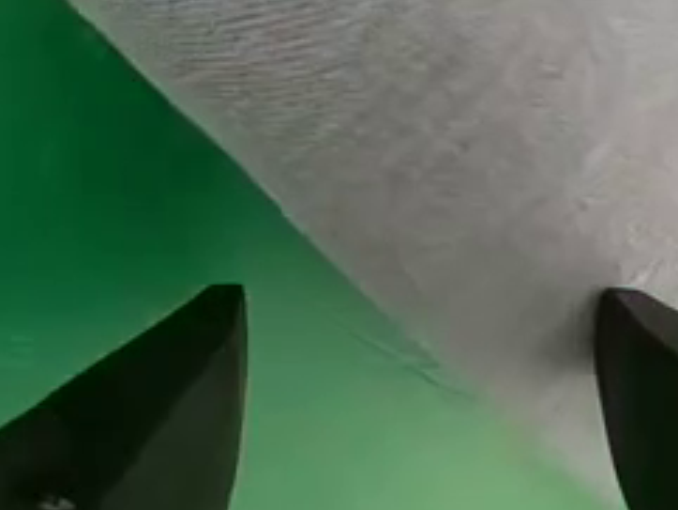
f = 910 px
[request] Depth estimate for the surface at x=589, y=207, please. (Unit: cm)
[reply] Approximately 12.2 centimetres
[request] What's the spatial distance between the surface at x=459, y=505 and the surface at x=589, y=207? (Unit: cm)
[reply] Approximately 5.4 centimetres
[request] Tell me if the surface at x=459, y=505 is beyond 30 centimetres from the camera. Answer yes or no.
[reply] No
